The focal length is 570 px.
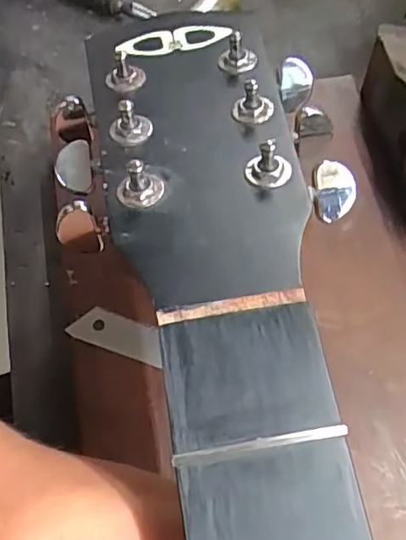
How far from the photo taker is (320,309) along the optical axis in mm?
270

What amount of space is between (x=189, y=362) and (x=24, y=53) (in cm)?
29.6

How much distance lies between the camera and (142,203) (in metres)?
0.190

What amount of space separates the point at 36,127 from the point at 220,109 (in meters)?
0.171

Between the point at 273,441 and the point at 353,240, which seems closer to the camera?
the point at 273,441

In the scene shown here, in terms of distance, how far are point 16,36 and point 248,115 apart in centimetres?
25.6

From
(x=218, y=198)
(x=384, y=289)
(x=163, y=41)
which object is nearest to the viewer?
(x=218, y=198)

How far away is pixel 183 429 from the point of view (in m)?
0.142

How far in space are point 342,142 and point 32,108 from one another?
0.184 metres

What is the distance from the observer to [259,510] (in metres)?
0.134

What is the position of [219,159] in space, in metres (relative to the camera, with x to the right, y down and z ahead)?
(0.006, -0.038, 0.200)

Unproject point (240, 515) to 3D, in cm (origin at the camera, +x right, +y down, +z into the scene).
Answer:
(0.9, 6.0, 13.4)

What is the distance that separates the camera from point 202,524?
133 millimetres

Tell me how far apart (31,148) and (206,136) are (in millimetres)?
177

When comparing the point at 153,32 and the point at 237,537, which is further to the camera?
the point at 153,32

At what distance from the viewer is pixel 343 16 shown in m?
0.384

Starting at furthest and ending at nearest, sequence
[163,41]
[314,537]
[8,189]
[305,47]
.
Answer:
[305,47], [8,189], [163,41], [314,537]

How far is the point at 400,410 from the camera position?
0.252 m

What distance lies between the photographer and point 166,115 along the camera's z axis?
0.717ft

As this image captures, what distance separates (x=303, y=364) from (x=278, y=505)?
3.6cm

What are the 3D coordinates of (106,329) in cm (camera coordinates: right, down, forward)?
(-4.5, 2.8, 26.9)

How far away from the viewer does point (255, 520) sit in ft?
0.437

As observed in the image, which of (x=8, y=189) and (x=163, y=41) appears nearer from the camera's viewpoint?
(x=163, y=41)
